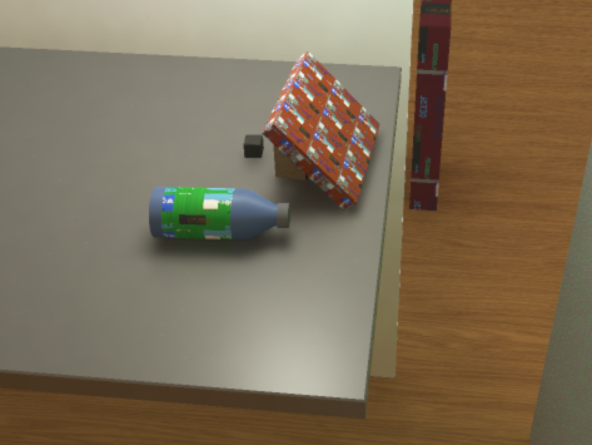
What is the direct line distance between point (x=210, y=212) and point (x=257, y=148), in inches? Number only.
7.2
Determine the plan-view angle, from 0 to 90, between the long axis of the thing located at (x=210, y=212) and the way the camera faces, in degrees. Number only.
83
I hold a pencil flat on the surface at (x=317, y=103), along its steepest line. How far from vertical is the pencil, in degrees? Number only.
44
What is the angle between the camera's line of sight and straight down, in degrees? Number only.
50
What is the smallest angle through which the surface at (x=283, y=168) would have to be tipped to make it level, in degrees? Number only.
90
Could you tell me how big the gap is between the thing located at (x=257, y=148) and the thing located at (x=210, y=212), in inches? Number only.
4.9
